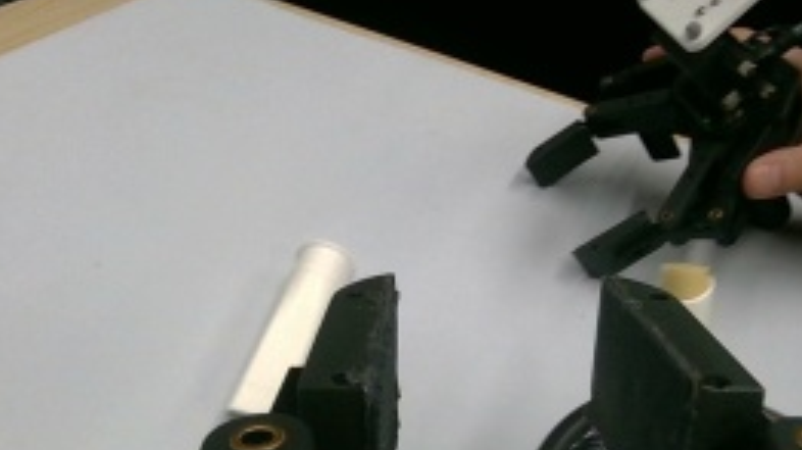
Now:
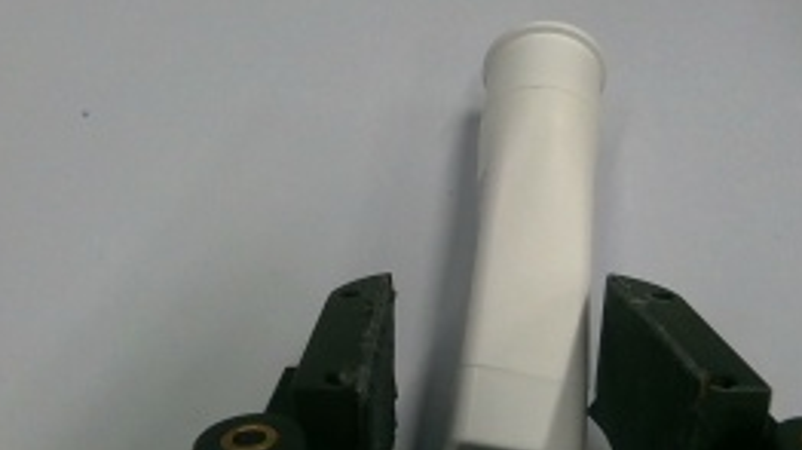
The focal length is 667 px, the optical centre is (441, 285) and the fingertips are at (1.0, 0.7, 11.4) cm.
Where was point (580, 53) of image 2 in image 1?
[334, 257]
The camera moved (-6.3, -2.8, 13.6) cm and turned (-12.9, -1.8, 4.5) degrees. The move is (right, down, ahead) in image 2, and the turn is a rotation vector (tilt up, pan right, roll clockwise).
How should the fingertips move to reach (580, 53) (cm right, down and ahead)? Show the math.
Same point in image 1: (334, 257)
Lens distortion: small
Corrected for the turn = (334, 257) rotated by (12.9, 1.8, -4.5) degrees = (344, 111)
Parallax in x = 344 - 580 = -236 px
Pixels from centre = 344 - 441 = -97 px
Depth = (focal length × move right - pixels from centre × move ahead) / parallax = (667 × (-6.3) - (-97) × 13.6) / (-236) = (-4202.1 - (-1319.2)) / (-236) = -2882.9 / (-236) = 12.2 cm
Right of the camera = (x - centre x) × depth / focal length = (580 - 441) × 12.2 / 667 = 2.5 cm
Down from the camera = (y - centre y) × depth / focal length = (53 - 285) × 12.2 / 667 = -4.2 cm
From the fingertips = (right, down, depth) - fingertips = (2.5, -4.2, 12.2) - (1.0, 0.7, 11.4) = (1.5, -4.9, 0.8) cm
Between the fingers? no
